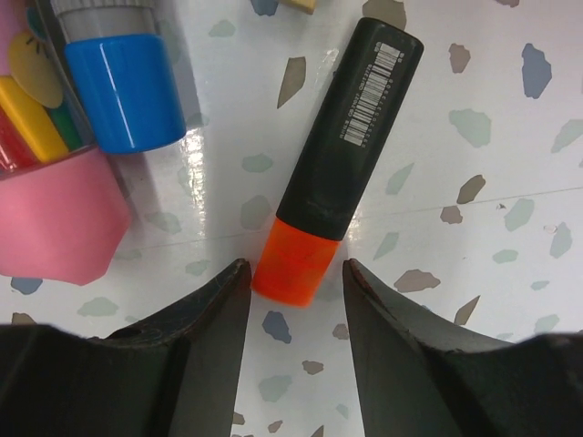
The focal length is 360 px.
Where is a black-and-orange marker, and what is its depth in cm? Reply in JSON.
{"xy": [365, 96], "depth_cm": 12.0}
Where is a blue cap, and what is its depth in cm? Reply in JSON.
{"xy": [122, 73], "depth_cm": 9.9}
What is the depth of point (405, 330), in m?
0.08
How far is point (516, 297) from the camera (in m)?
0.17
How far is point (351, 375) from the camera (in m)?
0.18
